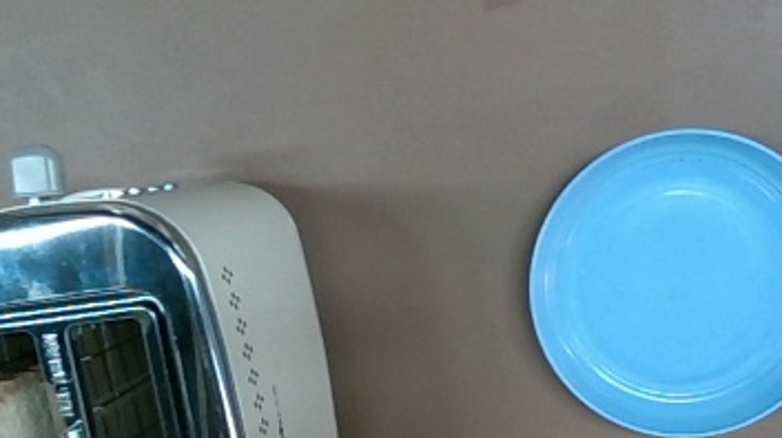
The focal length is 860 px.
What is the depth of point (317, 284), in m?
0.572
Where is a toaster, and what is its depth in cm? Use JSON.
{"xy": [158, 301], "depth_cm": 39.0}
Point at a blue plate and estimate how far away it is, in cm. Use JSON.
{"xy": [690, 257], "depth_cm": 55.5}
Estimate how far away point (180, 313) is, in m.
0.391
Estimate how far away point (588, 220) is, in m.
0.549
